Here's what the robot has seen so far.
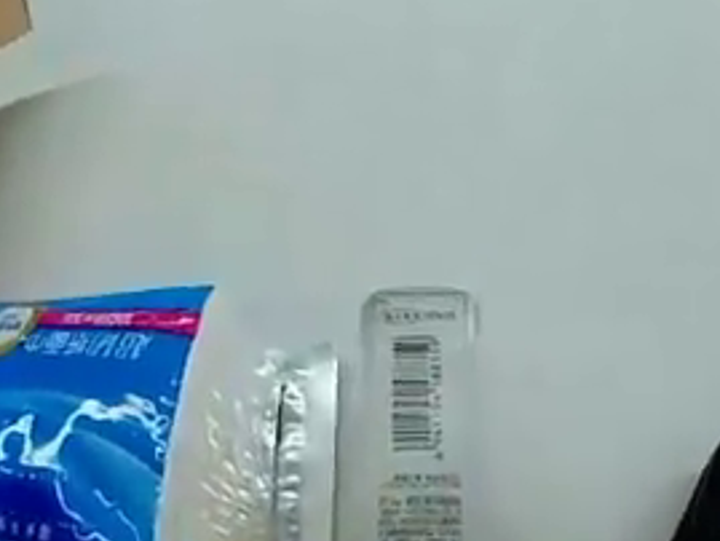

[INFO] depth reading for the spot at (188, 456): 9.0 centimetres
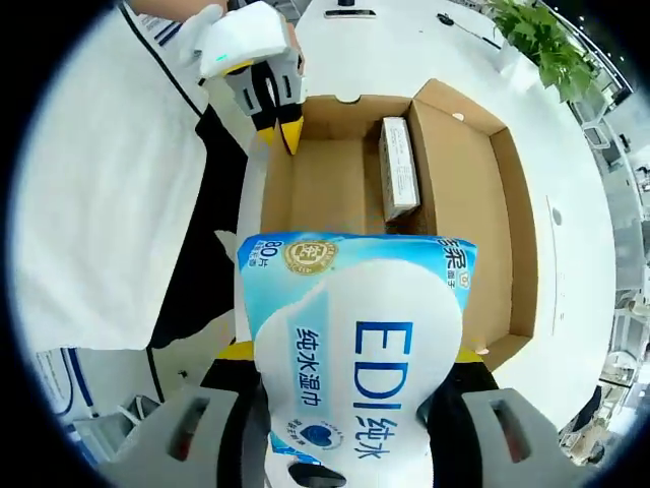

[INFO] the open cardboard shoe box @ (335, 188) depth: 27.5 centimetres
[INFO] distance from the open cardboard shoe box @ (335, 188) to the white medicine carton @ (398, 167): 9.4 centimetres
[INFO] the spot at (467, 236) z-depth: 19.2 centimetres
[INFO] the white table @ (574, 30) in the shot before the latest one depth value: 23.4 centimetres
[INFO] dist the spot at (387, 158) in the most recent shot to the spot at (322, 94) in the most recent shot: 20.4 centimetres
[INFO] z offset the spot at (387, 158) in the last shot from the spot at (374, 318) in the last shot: 15.8 centimetres
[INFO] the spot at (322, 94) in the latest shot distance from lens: 30.2 centimetres
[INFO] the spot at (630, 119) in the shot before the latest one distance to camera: 19.6 centimetres
